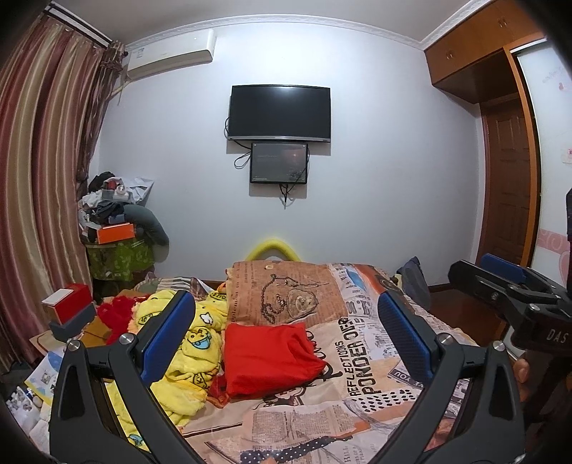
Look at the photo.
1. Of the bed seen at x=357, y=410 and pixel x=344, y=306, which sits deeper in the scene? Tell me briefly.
Looking at the bed seen at x=357, y=410 and pixel x=344, y=306, the one further back is pixel x=344, y=306.
